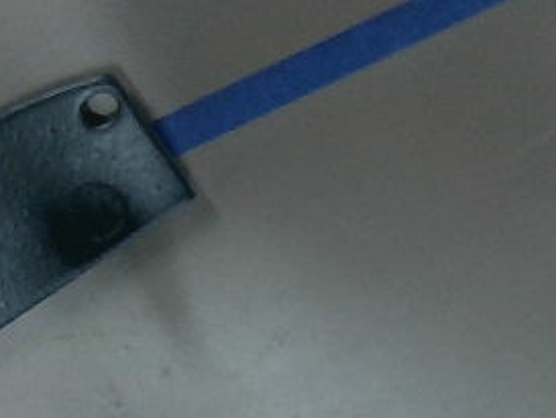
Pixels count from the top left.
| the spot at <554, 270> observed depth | 10.0 in |
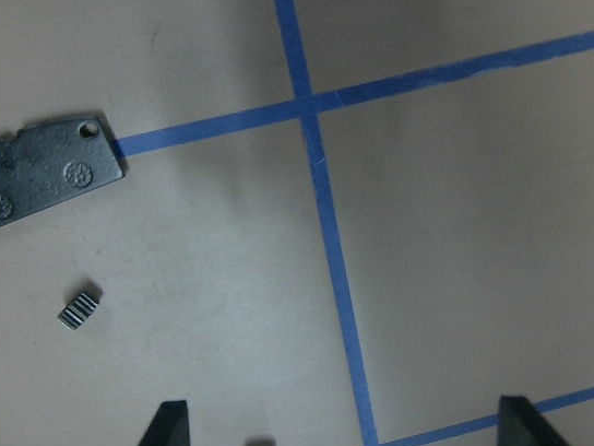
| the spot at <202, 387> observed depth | 13.2 in |
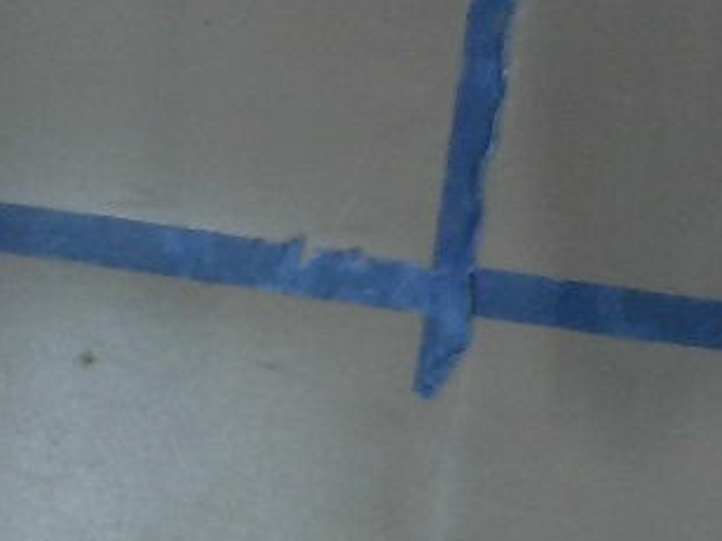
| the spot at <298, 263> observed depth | 8.4 in |
